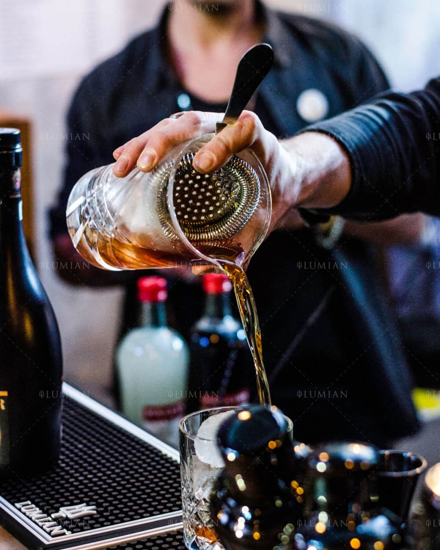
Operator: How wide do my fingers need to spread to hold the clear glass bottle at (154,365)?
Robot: My estimate is 3.1 in.
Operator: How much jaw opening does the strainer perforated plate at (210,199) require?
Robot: Probably around 2.9 in.
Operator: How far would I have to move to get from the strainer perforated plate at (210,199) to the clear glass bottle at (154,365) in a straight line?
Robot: Approximately 15.9 in.
